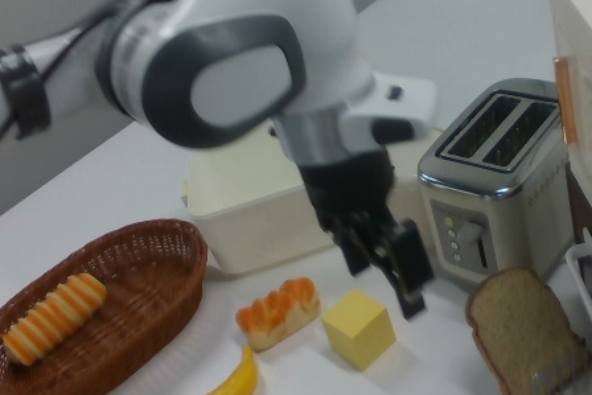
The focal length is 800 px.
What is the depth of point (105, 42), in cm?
57.0
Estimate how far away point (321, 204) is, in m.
0.644
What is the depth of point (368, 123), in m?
0.596
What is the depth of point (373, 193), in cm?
63.9
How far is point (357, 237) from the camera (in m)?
0.663
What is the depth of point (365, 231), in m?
0.664
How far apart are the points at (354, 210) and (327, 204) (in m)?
0.023
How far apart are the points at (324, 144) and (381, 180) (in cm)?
6.5
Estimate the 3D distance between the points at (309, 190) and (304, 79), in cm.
11.4
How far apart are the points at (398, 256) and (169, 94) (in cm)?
22.6
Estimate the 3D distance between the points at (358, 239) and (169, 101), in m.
0.219
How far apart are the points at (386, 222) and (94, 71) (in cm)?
25.1
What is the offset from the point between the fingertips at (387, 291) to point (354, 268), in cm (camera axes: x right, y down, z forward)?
-3.1, -1.5, 2.8
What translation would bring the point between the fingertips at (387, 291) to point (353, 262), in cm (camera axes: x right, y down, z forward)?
-3.2, -2.2, 2.5
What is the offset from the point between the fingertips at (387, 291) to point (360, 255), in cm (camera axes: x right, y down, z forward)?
-2.6, -2.8, 2.8
